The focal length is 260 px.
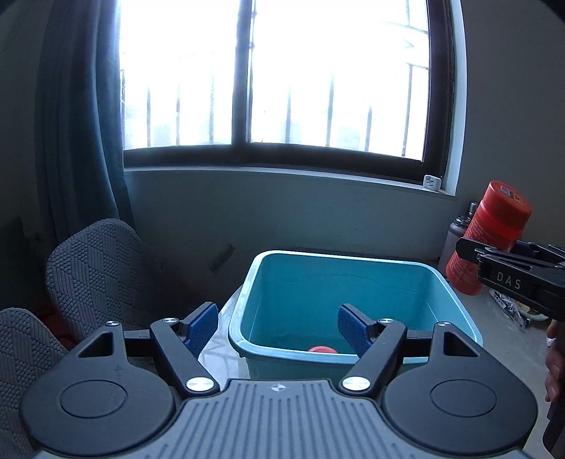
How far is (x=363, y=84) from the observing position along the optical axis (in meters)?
0.761

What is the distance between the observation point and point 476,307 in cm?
59.3

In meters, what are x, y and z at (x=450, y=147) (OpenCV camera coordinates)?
(0.562, -0.328, 0.725)

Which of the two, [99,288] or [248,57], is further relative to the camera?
[248,57]

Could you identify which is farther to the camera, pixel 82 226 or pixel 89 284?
pixel 82 226

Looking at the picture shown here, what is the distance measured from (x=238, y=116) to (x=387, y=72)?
542 mm

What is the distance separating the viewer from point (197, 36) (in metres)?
0.710

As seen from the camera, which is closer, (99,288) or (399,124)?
(99,288)

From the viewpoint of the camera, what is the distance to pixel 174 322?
0.096m

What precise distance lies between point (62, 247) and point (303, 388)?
2.440ft

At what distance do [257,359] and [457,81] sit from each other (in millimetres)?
956

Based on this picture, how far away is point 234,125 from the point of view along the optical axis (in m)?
0.816

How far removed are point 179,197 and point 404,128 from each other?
0.817 metres

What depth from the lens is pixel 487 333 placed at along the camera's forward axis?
49.8cm

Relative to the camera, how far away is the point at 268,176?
0.778 m

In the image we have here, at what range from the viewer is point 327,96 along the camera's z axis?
793 millimetres

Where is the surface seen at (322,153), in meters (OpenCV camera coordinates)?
(0.135, -0.313, 0.866)
